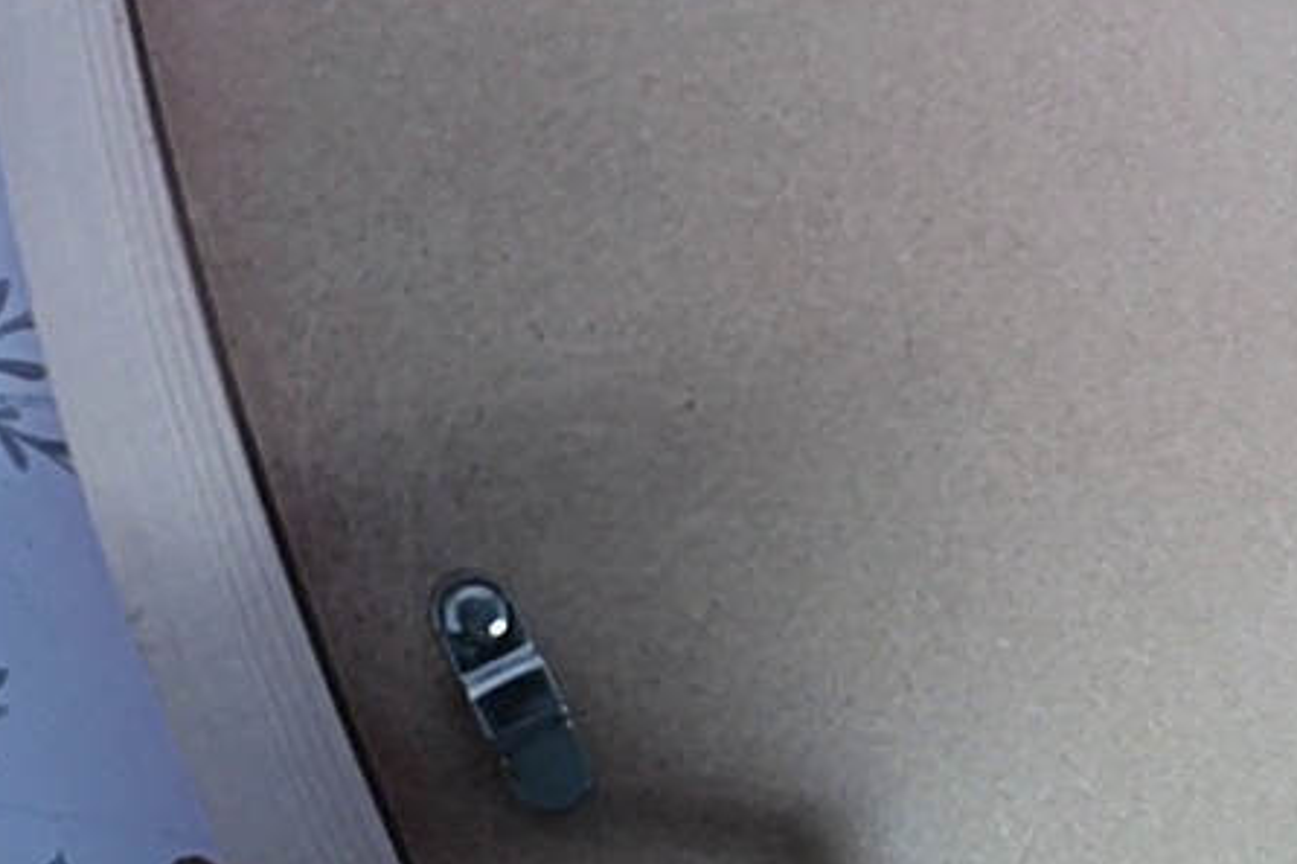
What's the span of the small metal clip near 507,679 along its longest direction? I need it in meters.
0.029 m
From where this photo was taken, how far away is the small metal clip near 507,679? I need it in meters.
0.103 m
